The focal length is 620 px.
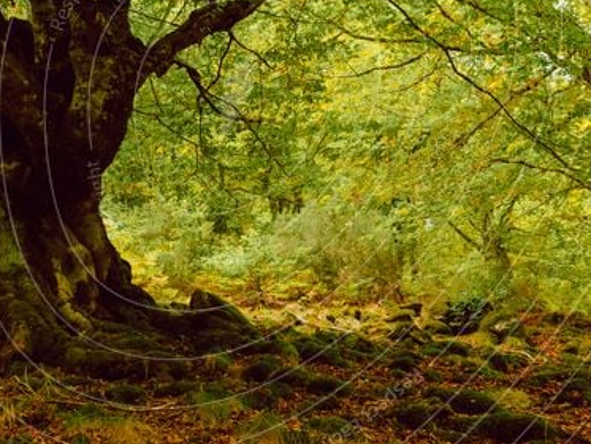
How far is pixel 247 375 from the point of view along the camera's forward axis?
6218 millimetres

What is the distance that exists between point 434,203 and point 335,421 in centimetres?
445

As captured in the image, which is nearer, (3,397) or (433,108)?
(3,397)

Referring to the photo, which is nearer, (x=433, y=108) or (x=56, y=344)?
(x=56, y=344)

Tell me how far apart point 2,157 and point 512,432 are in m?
5.59

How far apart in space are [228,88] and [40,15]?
4.25m

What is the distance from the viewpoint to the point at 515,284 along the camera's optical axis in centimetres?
1193

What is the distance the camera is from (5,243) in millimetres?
6646

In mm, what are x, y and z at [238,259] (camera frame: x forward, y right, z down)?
(11717, -1109, 665)

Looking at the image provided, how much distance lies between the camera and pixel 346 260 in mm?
13533

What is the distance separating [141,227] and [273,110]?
20.6 ft

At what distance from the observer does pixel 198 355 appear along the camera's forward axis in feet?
21.8

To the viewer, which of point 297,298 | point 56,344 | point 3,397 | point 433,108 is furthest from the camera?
point 297,298

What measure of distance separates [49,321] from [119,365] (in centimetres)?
104

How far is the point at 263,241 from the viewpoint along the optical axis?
1239 cm

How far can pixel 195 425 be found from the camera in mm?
4805

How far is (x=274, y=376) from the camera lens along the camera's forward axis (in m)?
6.13

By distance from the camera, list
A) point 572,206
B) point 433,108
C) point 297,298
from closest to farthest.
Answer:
point 433,108 → point 572,206 → point 297,298

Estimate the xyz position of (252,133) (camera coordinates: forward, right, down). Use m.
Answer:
(7.84, -0.57, -1.14)

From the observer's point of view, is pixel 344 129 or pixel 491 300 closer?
pixel 344 129

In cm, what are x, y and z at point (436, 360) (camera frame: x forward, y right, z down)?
(762, 159, 156)

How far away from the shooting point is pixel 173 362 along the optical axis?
20.4 ft

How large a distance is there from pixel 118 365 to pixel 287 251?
6778 millimetres
